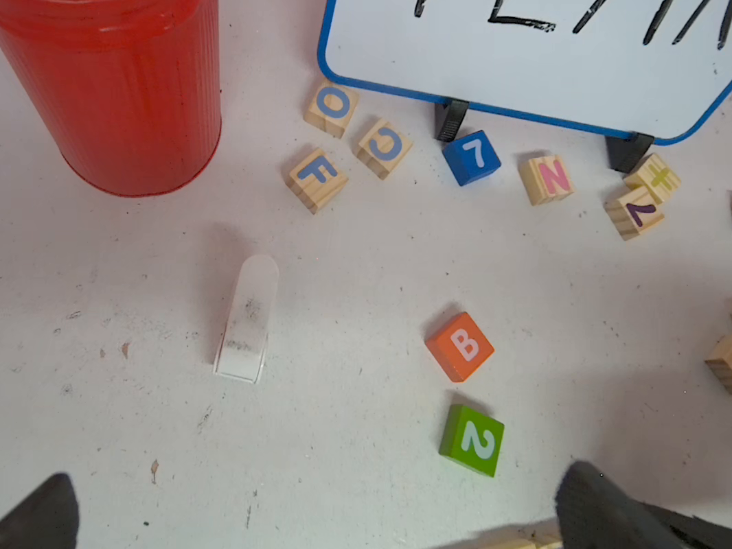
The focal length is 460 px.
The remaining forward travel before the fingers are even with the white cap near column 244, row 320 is 14 centimeters.
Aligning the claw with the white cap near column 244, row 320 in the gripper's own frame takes 3 centimeters to the left and 6 centimeters down.
